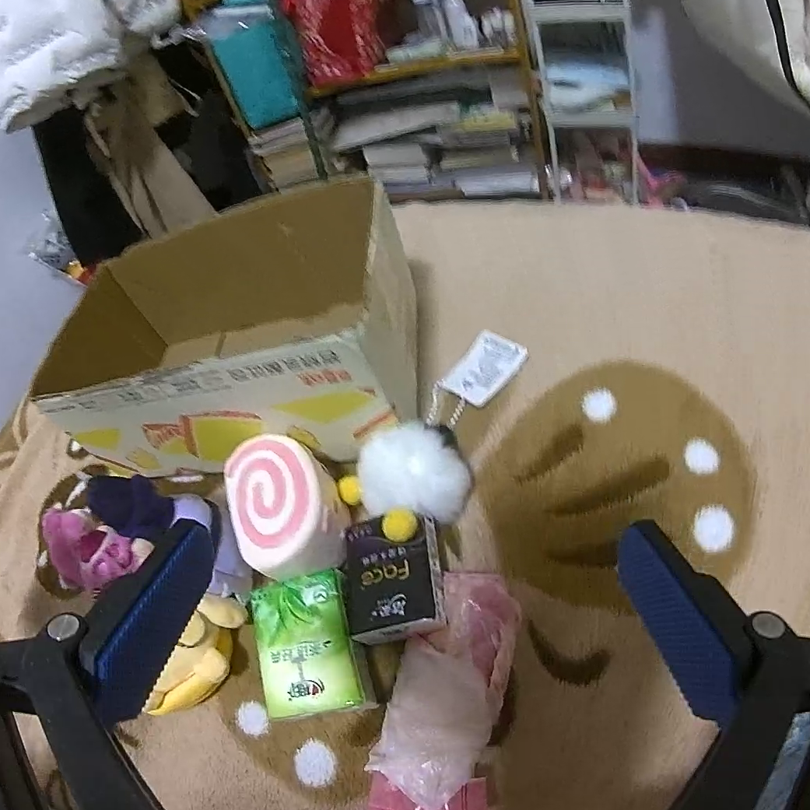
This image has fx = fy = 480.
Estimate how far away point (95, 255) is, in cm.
101.5
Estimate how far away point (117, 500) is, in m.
0.205
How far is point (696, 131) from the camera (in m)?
1.008
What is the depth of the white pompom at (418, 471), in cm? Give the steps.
Actual span ~ 6.1 cm
Edges: (356, 464), (471, 477)
Apparent span = sqrt((471 - 356)**2 + (477 - 464)**2) = 116 px
Distance = focal length * actual span / apparent span = 480 * 6.1 / 116 = 25.2 cm
